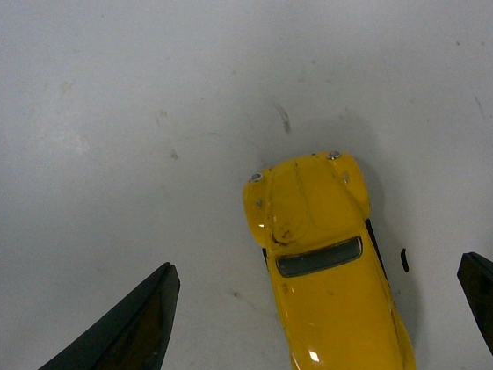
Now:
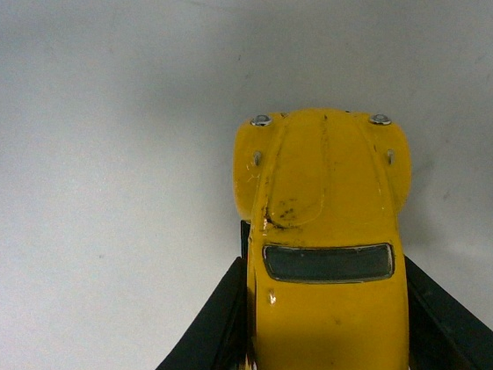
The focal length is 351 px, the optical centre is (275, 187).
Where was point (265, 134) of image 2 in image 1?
moved
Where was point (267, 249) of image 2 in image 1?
moved
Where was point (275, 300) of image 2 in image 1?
moved
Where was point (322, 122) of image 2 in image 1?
moved
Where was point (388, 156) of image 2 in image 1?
moved
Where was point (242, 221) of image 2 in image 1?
on the gripper
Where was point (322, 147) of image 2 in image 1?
moved
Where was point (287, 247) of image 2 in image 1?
moved
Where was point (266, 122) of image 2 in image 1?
moved
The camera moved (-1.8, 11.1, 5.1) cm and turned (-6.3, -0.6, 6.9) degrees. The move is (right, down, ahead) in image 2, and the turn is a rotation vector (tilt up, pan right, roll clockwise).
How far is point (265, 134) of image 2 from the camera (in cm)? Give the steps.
In image 1: it moved, so can't triangulate
Depth by eye ≈ 8.8 cm
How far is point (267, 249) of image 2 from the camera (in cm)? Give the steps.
In image 1: it moved, so can't triangulate
Depth by eye ≈ 7.8 cm
